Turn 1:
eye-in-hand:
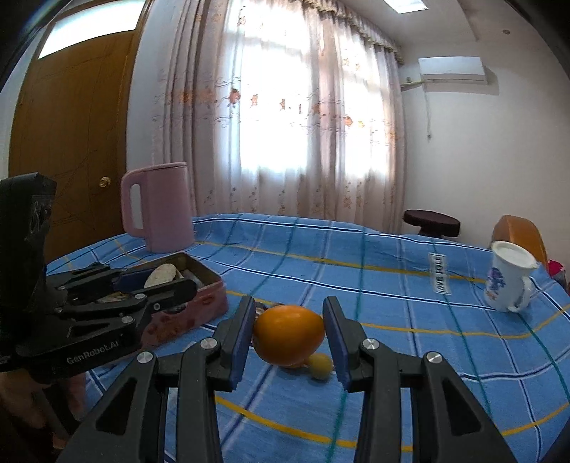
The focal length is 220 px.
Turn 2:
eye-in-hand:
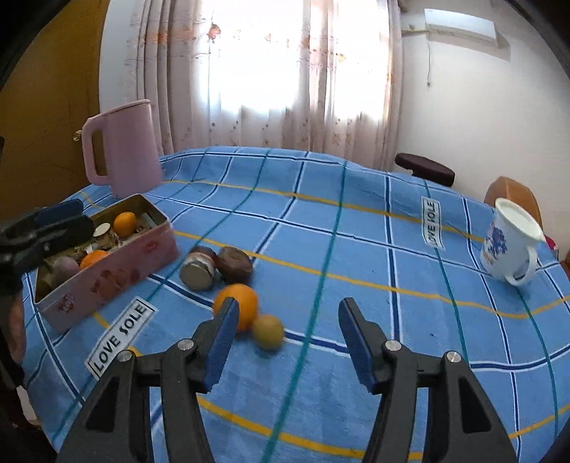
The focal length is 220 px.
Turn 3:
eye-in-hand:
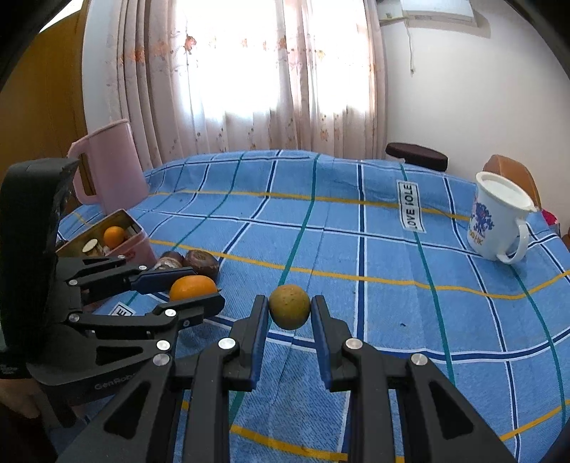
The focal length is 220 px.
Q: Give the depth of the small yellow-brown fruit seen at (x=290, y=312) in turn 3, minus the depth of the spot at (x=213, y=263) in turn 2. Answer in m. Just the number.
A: -0.089
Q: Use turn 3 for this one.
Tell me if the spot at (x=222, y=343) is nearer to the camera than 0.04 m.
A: Nope.
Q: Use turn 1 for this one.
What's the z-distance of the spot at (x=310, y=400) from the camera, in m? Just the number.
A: 0.157
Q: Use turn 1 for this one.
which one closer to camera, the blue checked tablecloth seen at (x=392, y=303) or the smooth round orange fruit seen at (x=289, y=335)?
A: smooth round orange fruit
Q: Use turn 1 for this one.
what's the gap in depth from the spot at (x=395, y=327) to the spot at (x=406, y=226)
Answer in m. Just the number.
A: 1.997
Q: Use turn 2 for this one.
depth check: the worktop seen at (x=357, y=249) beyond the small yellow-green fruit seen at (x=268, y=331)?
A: Yep.
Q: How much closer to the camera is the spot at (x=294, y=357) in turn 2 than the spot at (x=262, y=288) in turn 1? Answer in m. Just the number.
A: 0.190
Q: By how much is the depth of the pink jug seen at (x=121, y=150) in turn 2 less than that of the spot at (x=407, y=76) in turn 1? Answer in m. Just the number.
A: 1.388
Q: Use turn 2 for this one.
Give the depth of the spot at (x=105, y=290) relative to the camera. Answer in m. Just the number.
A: 0.169
